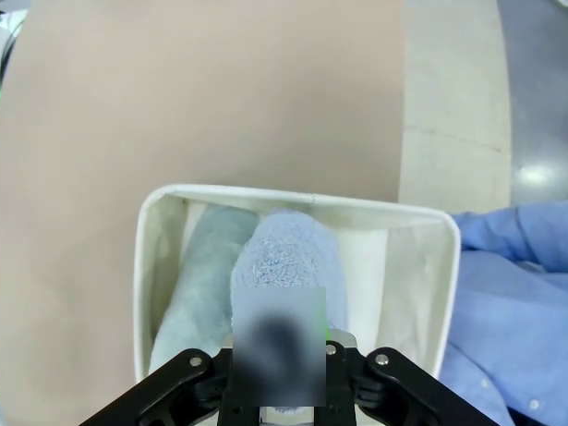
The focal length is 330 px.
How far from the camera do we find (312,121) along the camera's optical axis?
1.329 feet

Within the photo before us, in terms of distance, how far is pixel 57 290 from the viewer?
14.48 inches

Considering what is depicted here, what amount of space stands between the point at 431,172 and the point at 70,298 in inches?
53.52

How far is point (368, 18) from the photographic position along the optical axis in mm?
416

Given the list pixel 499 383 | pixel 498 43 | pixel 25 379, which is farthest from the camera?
pixel 498 43

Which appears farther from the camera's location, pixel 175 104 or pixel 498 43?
pixel 498 43

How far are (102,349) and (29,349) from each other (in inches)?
5.36

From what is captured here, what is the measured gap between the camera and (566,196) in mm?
1479

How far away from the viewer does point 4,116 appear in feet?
1.165

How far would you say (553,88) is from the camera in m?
1.478

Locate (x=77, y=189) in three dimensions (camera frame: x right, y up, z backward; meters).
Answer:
(-0.264, 0.031, -0.372)

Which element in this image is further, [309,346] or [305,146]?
[305,146]

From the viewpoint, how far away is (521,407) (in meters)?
0.258

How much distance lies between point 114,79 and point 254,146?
0.209 metres

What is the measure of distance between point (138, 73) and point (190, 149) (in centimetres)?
12.9

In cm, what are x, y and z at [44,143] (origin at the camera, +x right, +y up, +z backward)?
(-32.2, 9.6, -36.5)

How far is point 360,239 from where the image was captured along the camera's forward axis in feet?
1.325

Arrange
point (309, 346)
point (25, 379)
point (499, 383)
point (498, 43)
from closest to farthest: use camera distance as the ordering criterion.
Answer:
point (309, 346) < point (499, 383) < point (25, 379) < point (498, 43)

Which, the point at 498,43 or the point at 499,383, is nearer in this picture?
the point at 499,383

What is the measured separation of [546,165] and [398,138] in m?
1.681

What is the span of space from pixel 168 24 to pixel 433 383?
47.3 cm

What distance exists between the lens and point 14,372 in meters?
0.355

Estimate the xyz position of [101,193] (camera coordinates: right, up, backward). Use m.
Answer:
(-0.228, 0.025, -0.376)
